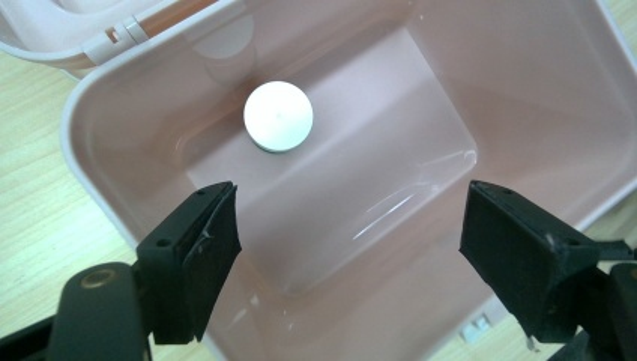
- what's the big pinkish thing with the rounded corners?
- an open plastic box
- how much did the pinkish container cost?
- i can't tell the price of the container from a photo.
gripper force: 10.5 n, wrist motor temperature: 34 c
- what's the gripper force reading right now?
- 10.5 n
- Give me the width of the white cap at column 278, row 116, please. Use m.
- Roughly 0.040 meters.
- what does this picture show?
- a gripper's two black fingers are over an open pinkish plastic box with a small round white object inside, on a light wood-look surface.
